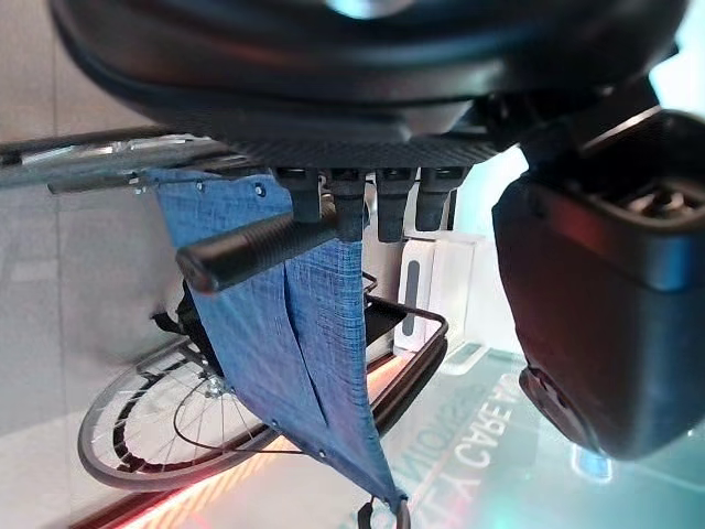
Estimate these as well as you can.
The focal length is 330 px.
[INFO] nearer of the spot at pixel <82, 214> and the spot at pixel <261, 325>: the spot at pixel <261, 325>
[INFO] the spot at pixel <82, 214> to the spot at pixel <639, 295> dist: 93.3 centimeters
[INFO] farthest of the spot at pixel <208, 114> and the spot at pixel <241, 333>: the spot at pixel <241, 333>
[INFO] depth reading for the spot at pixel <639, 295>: 5.2 centimeters
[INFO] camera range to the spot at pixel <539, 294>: 7.0 centimeters
